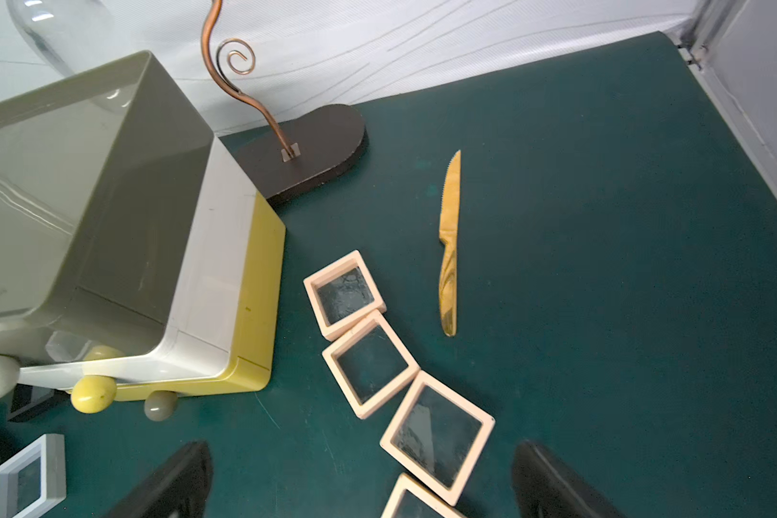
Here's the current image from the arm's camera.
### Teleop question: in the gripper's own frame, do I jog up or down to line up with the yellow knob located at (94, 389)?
Down.

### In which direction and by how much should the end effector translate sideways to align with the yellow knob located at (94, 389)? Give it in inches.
Left by 8.2 in.

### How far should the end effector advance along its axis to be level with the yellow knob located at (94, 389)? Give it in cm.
Approx. 12.8 cm.

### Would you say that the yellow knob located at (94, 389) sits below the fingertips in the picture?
No.

